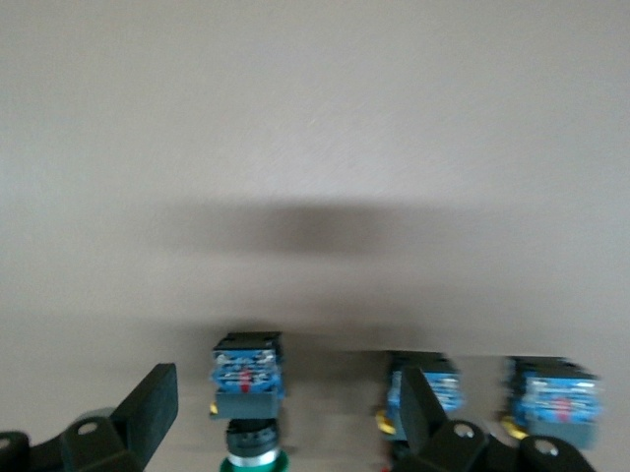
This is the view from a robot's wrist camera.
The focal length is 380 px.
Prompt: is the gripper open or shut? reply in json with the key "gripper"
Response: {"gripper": "open"}

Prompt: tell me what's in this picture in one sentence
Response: a black gripper is over a plain pale surface, with three small parts with blue and black bodies near the bottom of the view.

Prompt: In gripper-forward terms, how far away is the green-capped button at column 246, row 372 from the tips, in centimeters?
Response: 3.6 cm.

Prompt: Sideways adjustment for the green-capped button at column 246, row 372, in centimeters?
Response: 2.6 cm left.

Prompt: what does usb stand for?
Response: universal serial bus

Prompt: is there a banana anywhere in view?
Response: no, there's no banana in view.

